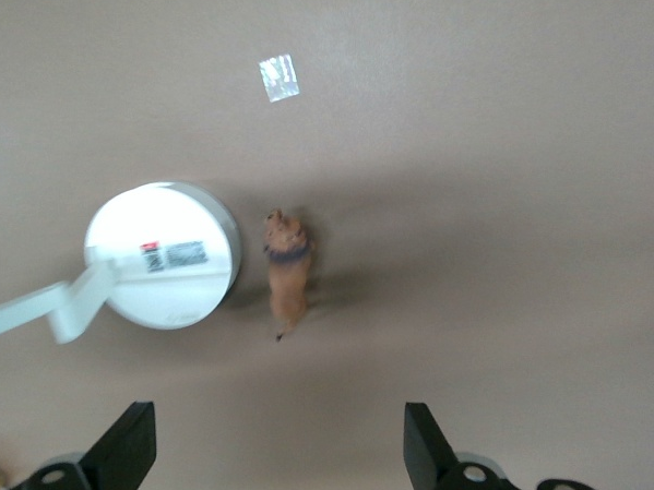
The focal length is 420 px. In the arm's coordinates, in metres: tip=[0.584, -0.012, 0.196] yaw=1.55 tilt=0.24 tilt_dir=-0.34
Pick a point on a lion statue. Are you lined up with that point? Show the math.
Lion statue: pixel (287, 273)
Going straight down, the gripper lands at: (314, 250)
Error right in the picture ≈ -0.015 m
Error up in the picture ≈ 0.001 m
Picture right, in the arm's axes = (cos(yaw), sin(yaw)) = (cos(1.55), sin(1.55)) = (0.021, 1.000)
Picture up, in the arm's axes = (-sin(yaw), cos(yaw)) = (-1.000, 0.021)
Move = error right × picture right + error up × picture up = -0.015 × (0.021, 1.000) + 0.001 × (-1.000, 0.021) = (-0.001, -0.015) m
New position = tip + move = (0.584, -0.012) + (-0.001, -0.015) = (0.583, -0.027) m
Distance to move = √((-0.001)² + (-0.015)²) = 0.015 m
Lined up (within 0.02 m)? 0.015 < 0.02, so yes
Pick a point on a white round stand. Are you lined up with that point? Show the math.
White round stand: pixel (162, 255)
Going straight down, the gripper lands at: (314, 250)
Error right in the picture ≈ -0.121 m
Error up in the picture ≈ 0.002 m
Picture right, in the arm's axes = (cos(yaw), sin(yaw)) = (cos(1.55), sin(1.55)) = (0.021, 1.000)
Picture up, in the arm's axes = (-sin(yaw), cos(yaw)) = (-1.000, 0.021)
Move = error right × picture right + error up × picture up = -0.121 × (0.021, 1.000) + 0.002 × (-1.000, 0.021) = (-0.005, -0.121) m
New position = tip + move = (0.584, -0.012) + (-0.005, -0.121) = (0.579, -0.133) m
Distance to move = √((-0.005)² + (-0.121)²) = 0.121 m
Lined up (within 0.02 m)? 0.121 ≥ 0.02, so no
